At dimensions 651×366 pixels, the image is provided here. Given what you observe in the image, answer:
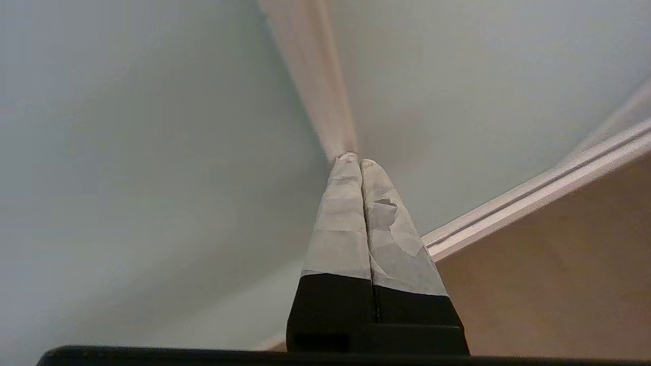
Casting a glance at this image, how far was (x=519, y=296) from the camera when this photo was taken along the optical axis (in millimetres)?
694

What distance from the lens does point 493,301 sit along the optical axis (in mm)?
720

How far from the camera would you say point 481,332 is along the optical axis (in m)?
0.705
